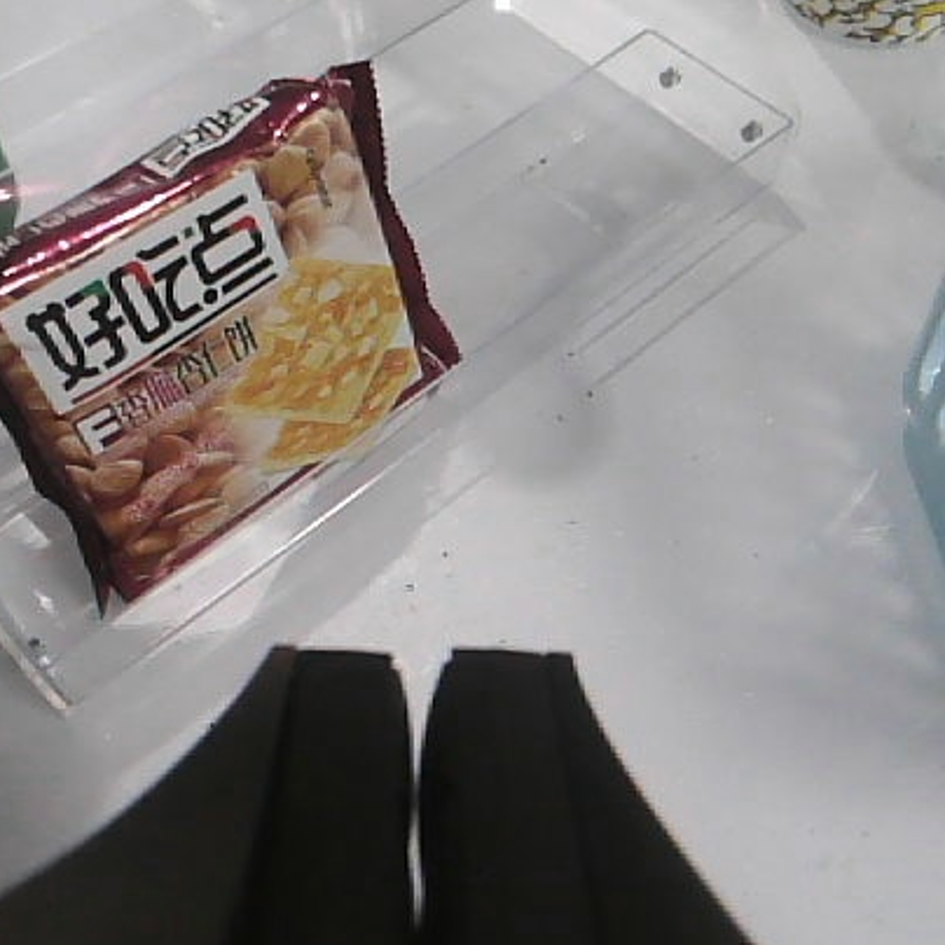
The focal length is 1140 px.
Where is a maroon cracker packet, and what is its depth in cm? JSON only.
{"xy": [199, 328], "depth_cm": 32.7}
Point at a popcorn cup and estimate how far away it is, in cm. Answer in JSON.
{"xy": [866, 1], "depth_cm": 50.2}
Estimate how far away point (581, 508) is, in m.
0.400
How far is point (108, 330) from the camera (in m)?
0.309
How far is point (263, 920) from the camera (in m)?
0.076
